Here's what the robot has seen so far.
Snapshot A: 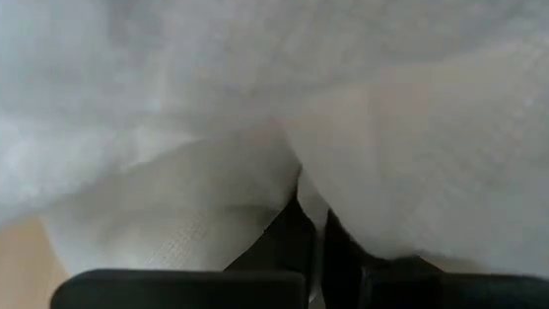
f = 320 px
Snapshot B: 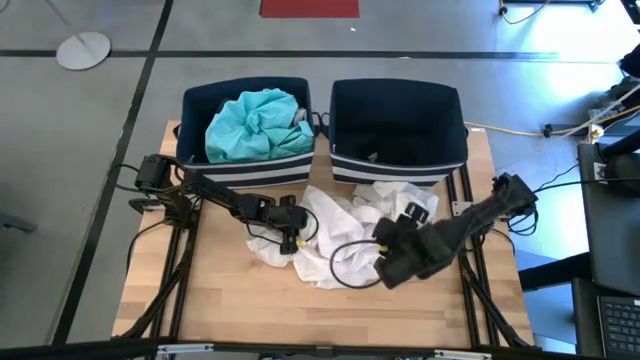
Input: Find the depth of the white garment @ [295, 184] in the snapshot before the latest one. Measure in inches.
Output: 3.7 in.
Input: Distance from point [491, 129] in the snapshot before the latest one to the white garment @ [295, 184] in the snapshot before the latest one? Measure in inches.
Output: 2.1 in.
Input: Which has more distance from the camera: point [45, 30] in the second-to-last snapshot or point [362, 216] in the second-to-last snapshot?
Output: Point [45, 30] in the second-to-last snapshot.
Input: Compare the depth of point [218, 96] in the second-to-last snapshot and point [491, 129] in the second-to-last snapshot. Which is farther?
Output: Point [218, 96] in the second-to-last snapshot.
